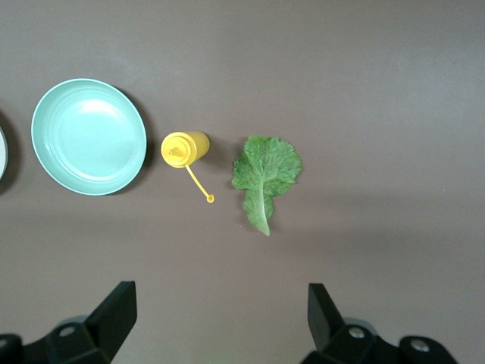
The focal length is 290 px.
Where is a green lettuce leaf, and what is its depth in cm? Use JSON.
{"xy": [265, 171], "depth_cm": 51.2}
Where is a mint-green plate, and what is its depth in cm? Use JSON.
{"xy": [89, 136], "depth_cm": 51.9}
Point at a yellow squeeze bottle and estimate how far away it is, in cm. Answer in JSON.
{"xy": [184, 148], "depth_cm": 37.6}
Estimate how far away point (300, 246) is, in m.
0.562
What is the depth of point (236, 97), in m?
0.507
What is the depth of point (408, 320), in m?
0.591
